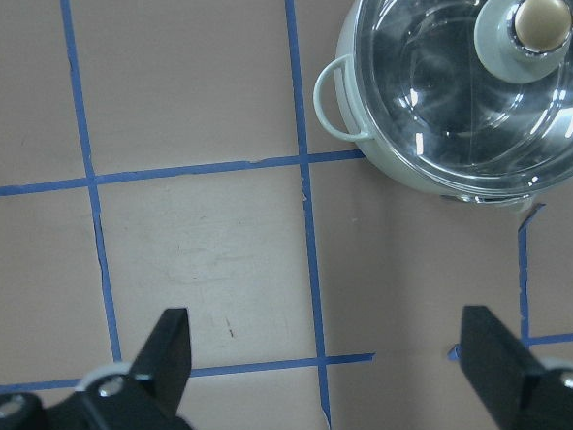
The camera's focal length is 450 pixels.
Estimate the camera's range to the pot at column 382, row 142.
35.7 cm
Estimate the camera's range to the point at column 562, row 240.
50.6 cm
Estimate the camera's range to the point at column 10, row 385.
53.9 cm
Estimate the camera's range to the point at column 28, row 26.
48.3 cm
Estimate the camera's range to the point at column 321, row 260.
51.3 cm
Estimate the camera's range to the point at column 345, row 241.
51.0 cm
